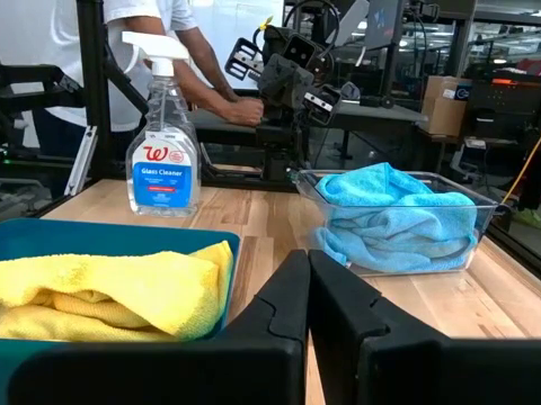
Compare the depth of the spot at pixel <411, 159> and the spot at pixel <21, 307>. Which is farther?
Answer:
the spot at pixel <411, 159>
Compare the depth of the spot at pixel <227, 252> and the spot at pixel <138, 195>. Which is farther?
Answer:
the spot at pixel <138, 195>
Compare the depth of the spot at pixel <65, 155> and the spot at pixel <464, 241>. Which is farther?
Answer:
the spot at pixel <65, 155>
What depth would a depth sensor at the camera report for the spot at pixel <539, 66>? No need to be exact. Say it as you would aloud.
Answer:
ninety-one inches
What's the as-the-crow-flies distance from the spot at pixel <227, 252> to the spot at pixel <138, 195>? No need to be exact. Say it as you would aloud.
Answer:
eleven inches
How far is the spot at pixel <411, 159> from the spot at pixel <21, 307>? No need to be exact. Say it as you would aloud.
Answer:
one hundred thirteen inches
